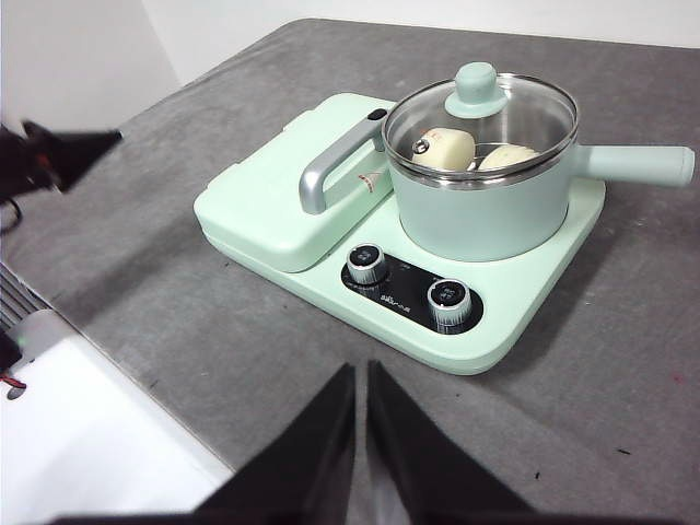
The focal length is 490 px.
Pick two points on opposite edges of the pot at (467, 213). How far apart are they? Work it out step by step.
True size ≈ 17.0 cm
Opposite edges: (468, 261), (530, 77)
Apparent size = √((530 − 468)² + (261 − 77)²) = 194 px
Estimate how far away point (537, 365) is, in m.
0.40
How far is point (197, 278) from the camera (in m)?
0.56
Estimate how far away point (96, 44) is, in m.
1.41
